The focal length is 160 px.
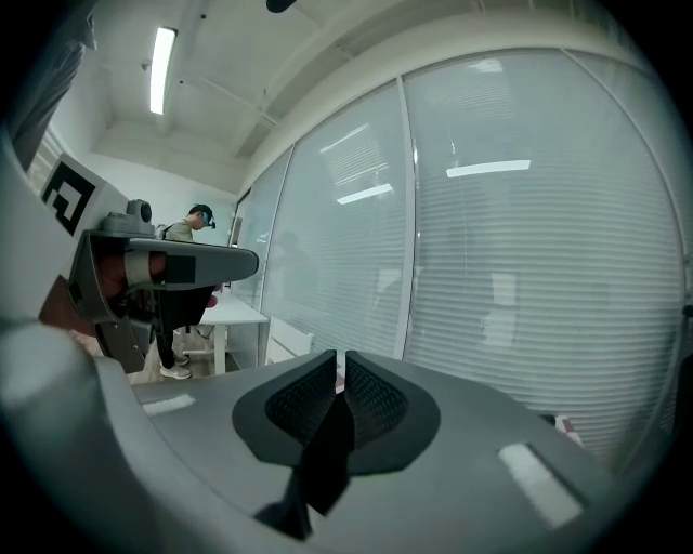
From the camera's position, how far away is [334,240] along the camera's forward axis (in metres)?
0.776

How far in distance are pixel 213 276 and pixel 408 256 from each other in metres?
0.517

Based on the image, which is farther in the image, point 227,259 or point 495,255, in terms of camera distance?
point 495,255

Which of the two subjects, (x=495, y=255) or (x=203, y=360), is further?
(x=203, y=360)

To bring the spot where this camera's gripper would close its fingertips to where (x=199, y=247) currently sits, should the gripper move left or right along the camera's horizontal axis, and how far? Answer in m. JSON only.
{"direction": "left", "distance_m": 0.096}

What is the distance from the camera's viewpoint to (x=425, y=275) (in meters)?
0.493

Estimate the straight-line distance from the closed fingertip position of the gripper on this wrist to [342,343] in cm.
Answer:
61.2

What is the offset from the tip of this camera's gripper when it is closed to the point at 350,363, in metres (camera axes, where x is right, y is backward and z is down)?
(0.010, 0.011, 0.004)

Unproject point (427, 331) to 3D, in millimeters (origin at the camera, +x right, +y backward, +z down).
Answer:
(255, -463, 184)

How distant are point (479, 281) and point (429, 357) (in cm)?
27.1

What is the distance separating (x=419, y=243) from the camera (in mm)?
515

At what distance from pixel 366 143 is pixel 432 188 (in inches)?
19.16

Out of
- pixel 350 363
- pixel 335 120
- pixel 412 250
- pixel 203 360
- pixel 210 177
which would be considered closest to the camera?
pixel 350 363

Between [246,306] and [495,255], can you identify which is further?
[246,306]

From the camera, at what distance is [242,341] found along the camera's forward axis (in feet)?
4.763

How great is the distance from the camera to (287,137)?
4.900 ft

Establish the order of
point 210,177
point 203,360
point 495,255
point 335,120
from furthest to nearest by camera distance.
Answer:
point 210,177 > point 203,360 > point 335,120 > point 495,255

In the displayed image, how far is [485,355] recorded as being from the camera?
342mm

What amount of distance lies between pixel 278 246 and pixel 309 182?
49.9 centimetres

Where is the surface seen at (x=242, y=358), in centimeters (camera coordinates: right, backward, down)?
(-107.3, -143.2, 89.8)

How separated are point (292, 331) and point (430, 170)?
0.868m

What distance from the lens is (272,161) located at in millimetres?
1630

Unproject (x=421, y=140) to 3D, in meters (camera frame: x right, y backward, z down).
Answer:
(0.317, -0.531, -0.548)

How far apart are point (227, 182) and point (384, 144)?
336.5 cm

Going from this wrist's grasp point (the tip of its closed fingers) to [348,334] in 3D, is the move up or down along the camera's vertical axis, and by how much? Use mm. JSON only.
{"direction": "down", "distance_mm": 205}

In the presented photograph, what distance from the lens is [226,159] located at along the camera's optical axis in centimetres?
247.0

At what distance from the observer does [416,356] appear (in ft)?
1.541
